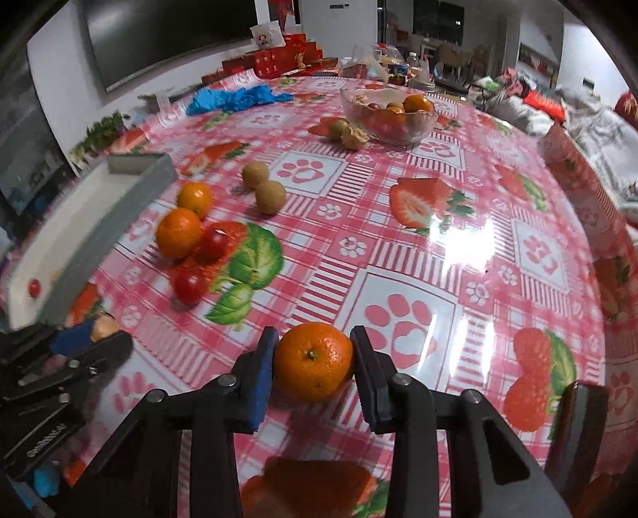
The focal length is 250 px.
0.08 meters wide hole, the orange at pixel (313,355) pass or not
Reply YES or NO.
YES

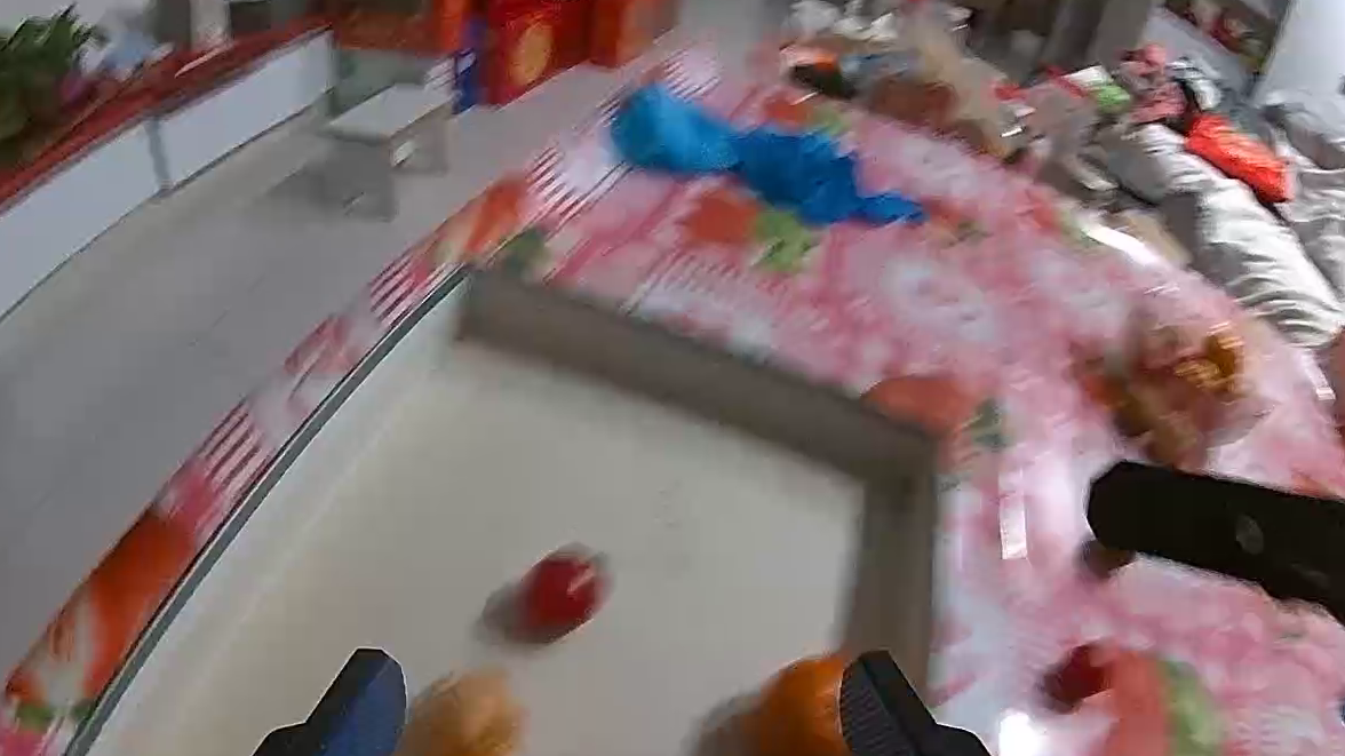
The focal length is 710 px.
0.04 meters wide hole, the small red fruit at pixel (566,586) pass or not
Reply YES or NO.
YES

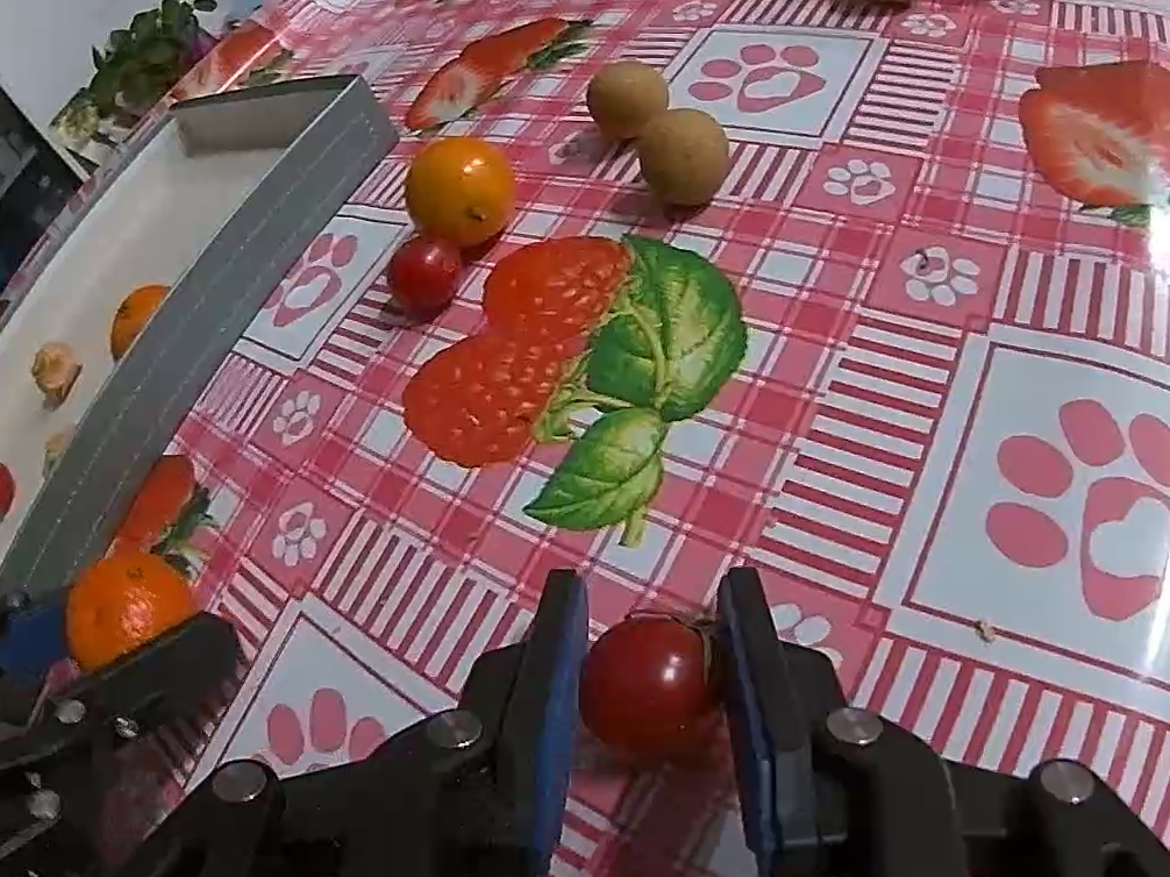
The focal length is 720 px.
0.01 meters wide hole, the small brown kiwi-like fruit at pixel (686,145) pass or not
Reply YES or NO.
NO

